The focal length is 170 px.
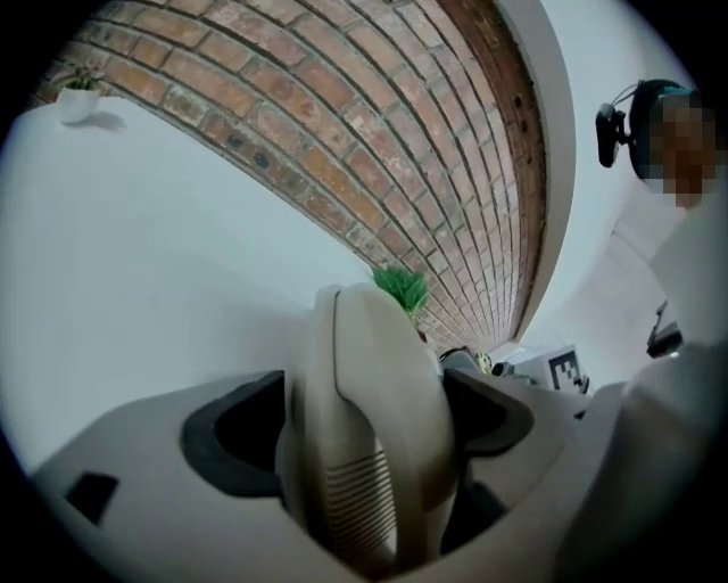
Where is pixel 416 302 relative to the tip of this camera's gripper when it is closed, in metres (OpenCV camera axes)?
(0.098, -0.027, 0.229)

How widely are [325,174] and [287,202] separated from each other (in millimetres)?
92

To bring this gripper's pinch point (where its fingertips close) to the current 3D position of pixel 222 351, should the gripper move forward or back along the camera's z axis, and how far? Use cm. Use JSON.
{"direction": "back", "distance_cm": 2.5}

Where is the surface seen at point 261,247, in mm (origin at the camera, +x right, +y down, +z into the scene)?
(-117, -47, 175)

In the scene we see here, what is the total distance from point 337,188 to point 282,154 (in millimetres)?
120

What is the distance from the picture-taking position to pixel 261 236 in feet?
0.610

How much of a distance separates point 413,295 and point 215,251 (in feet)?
1.053

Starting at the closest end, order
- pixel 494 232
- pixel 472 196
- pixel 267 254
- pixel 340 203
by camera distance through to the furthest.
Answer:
pixel 267 254, pixel 340 203, pixel 472 196, pixel 494 232

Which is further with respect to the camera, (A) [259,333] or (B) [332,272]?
(B) [332,272]

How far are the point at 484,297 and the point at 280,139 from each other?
103.5 cm

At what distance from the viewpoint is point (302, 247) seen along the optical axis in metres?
0.247

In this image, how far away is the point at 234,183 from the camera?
198mm

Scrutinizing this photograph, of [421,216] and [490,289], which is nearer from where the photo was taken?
[421,216]

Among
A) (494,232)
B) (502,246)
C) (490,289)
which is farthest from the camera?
(490,289)

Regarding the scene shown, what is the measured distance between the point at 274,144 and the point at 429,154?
0.303 metres

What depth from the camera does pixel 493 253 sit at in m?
0.582

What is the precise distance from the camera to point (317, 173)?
0.921 feet

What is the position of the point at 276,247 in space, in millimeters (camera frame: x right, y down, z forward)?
(-109, -52, 198)

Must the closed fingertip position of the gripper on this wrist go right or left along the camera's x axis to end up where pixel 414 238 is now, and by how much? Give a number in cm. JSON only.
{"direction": "right", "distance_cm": 12.7}

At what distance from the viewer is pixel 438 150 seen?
0.964 ft

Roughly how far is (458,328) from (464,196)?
881 mm

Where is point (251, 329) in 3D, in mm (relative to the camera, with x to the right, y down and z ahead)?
(-83, 30, 112)

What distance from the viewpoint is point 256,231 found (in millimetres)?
184

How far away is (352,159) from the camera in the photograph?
0.278m

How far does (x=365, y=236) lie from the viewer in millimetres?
403

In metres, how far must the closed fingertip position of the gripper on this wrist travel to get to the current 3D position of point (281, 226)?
0.238

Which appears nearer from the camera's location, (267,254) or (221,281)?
(221,281)
